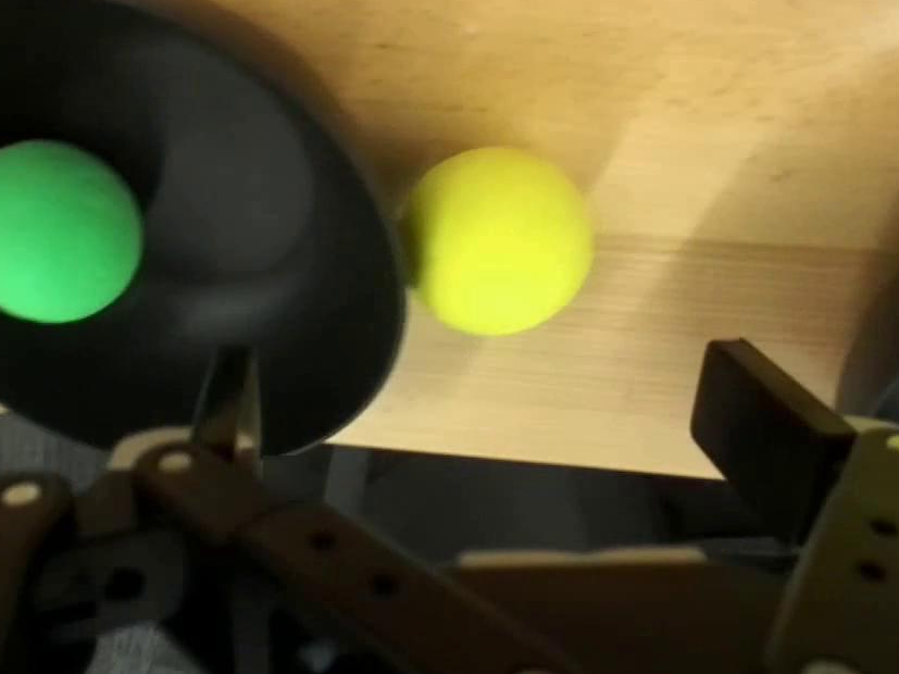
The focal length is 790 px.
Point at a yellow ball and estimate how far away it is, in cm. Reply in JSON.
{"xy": [504, 240], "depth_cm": 22.7}
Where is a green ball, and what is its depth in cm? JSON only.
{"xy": [45, 231], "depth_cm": 24.1}
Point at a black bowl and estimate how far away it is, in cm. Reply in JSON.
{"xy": [237, 175], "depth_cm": 27.9}
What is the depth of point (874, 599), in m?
0.08
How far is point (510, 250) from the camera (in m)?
0.23
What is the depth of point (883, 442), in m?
0.12
